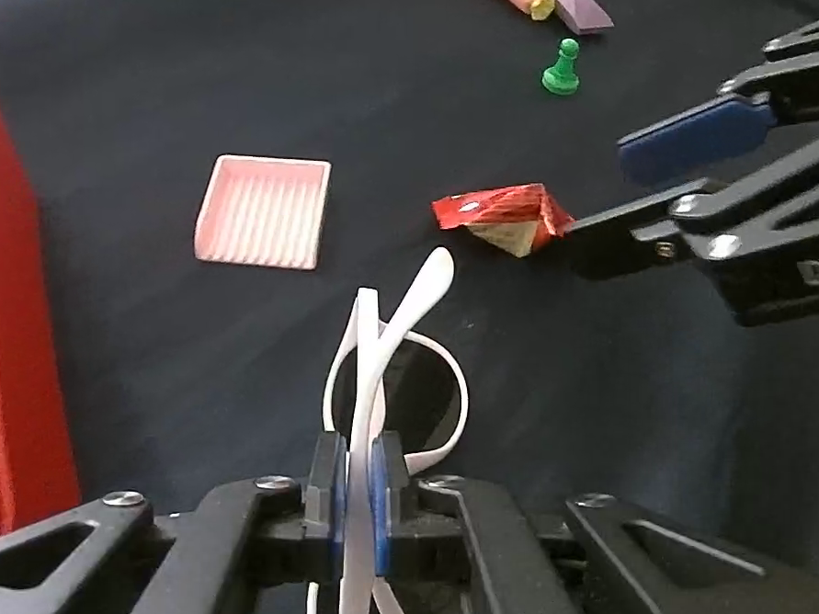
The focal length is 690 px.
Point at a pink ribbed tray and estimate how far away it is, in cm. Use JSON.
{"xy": [263, 213], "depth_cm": 24.5}
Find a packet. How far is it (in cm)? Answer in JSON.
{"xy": [502, 217], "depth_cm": 22.6}
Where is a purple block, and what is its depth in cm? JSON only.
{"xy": [580, 4], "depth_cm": 32.0}
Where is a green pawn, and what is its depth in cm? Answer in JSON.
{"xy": [561, 65], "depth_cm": 29.0}
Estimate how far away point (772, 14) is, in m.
0.350
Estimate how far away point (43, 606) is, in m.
0.064
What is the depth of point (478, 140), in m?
0.277
